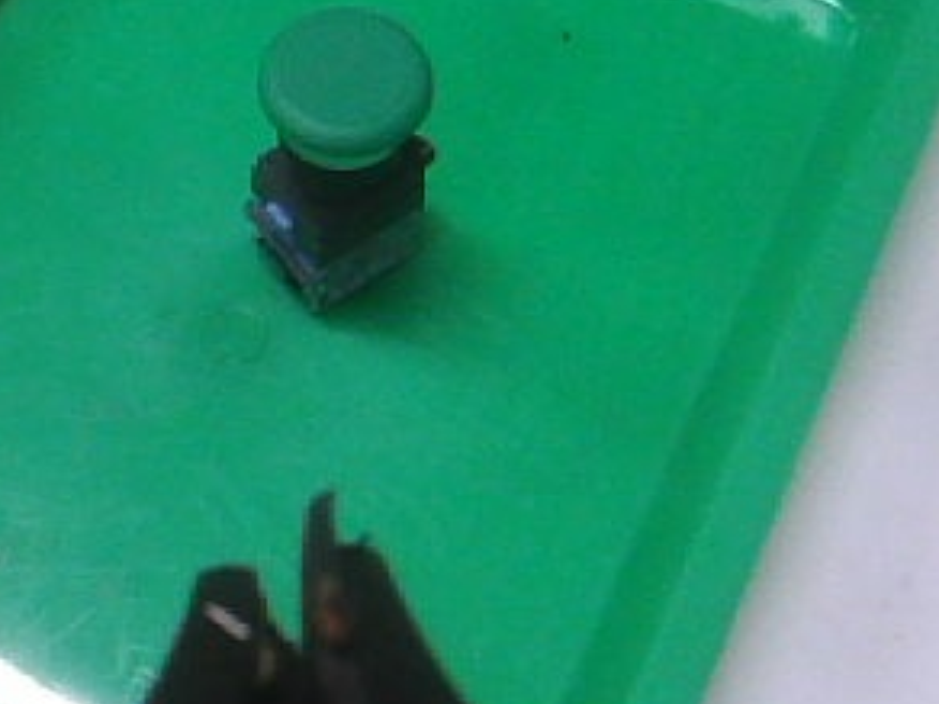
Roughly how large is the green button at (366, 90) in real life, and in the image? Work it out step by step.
Actual size ≈ 3.6 cm
Opposite edges: (262, 90), (432, 90)
Size in pixels = 432 - 262 = 170 px
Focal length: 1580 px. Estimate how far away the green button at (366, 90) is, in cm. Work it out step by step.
Depth = focal length · actual size / size in pixels = 1580 · 3.6 / 170 = 33.5 cm
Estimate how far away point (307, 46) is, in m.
0.342
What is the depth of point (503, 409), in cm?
38.0
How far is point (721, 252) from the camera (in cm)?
40.1
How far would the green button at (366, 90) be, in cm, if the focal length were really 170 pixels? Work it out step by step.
Depth = focal length · actual size / size in pixels = 170 · 3.6 / 170 = 3.6 cm
